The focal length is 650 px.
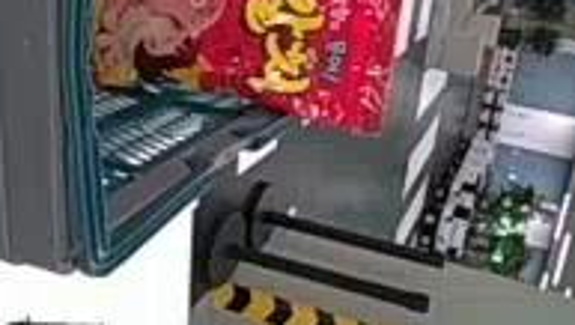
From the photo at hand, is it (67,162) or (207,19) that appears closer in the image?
(67,162)

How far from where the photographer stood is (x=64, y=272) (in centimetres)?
27.4

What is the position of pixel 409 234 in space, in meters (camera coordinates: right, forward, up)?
(1.598, 8.334, -0.925)

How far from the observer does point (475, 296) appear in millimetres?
2940

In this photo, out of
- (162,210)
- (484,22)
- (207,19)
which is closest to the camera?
(162,210)

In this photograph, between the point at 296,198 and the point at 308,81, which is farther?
the point at 296,198

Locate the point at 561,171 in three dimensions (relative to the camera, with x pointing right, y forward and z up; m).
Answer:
(6.206, 14.131, -0.205)

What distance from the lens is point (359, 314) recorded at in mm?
2725

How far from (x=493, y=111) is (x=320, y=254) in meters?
11.899

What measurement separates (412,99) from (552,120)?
8.970m

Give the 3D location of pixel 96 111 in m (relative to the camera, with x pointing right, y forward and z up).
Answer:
(-0.126, 0.444, 0.034)

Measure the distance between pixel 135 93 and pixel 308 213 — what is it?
3433mm

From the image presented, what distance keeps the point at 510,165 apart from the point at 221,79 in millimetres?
15154

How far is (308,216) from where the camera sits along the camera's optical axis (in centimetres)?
390.5

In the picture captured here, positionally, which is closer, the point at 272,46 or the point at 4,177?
the point at 4,177

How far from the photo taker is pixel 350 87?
46.5 cm

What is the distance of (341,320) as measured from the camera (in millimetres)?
2631

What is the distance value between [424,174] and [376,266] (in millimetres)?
5503

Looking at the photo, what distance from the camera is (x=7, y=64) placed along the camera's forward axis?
245mm

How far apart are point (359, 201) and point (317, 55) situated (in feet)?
15.541

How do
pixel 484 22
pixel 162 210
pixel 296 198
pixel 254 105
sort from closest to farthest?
pixel 162 210 < pixel 254 105 < pixel 296 198 < pixel 484 22

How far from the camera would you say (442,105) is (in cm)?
872.9

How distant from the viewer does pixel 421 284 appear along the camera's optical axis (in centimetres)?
299.6
